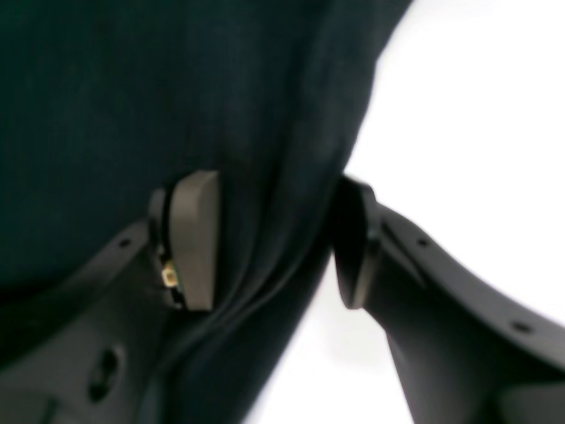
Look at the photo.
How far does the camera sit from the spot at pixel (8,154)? 11.9 cm.
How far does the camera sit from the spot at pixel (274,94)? 11.2 cm.
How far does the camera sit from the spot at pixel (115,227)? 12.3 cm.
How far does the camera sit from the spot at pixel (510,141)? 12.4 cm.
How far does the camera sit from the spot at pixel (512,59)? 12.4 cm.
